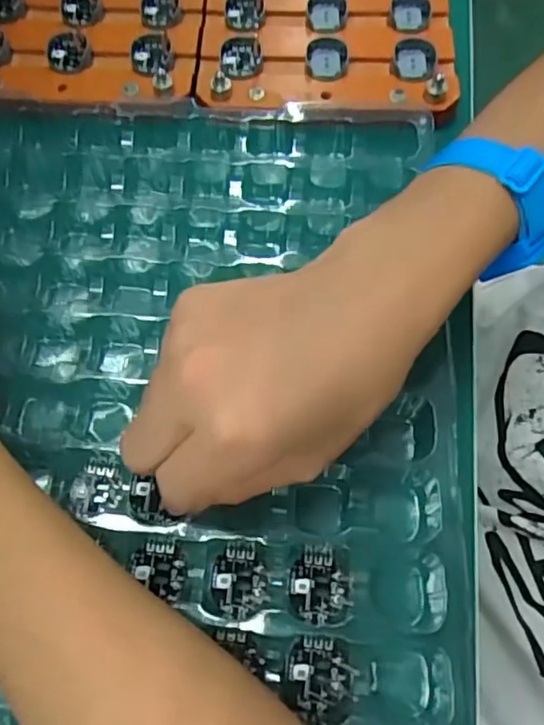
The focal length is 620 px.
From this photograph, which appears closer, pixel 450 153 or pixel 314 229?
pixel 450 153

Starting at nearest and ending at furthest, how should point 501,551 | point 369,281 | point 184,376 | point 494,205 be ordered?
1. point 184,376
2. point 369,281
3. point 494,205
4. point 501,551

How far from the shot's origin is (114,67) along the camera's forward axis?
0.349 m

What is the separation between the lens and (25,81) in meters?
0.344

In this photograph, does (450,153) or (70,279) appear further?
(70,279)

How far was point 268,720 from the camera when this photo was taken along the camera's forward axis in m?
0.188

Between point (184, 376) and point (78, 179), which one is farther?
point (78, 179)

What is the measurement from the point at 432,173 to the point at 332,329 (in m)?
0.094

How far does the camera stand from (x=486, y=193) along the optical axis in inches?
9.46

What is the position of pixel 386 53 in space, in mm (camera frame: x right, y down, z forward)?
(67, -182, 356)

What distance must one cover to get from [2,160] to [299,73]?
17.5 cm

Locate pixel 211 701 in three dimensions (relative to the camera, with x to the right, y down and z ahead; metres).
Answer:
(-0.017, 0.096, 0.182)

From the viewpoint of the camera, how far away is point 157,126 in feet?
1.084

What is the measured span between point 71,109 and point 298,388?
22.8 cm

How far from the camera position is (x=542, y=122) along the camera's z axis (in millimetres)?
283

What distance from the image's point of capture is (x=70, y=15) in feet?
1.187

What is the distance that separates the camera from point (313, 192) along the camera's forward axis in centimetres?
33.6

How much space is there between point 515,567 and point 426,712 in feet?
0.580

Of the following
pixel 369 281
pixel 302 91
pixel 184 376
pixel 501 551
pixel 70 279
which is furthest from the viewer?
pixel 501 551

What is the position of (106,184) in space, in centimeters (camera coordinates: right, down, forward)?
(-9.0, -9.7, 32.7)

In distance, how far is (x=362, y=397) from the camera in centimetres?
21.1

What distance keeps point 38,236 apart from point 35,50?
0.123 metres

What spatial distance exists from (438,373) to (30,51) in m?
0.298
